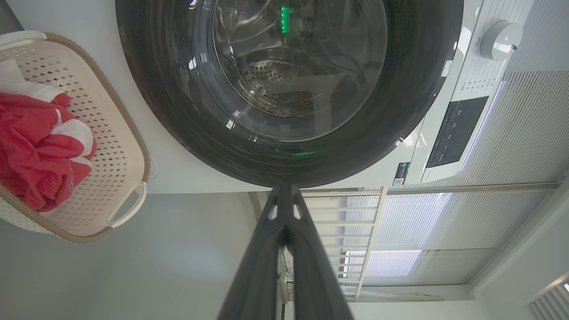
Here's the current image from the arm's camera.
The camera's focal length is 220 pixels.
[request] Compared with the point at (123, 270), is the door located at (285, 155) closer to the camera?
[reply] Yep.
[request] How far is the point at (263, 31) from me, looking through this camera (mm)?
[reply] 358 millimeters.
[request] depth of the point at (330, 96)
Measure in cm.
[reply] 37.8 centimeters.
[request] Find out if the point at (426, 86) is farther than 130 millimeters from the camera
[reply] Yep.
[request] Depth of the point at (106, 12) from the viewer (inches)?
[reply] 12.4 inches.
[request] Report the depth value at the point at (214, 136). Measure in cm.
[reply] 39.1 centimeters.
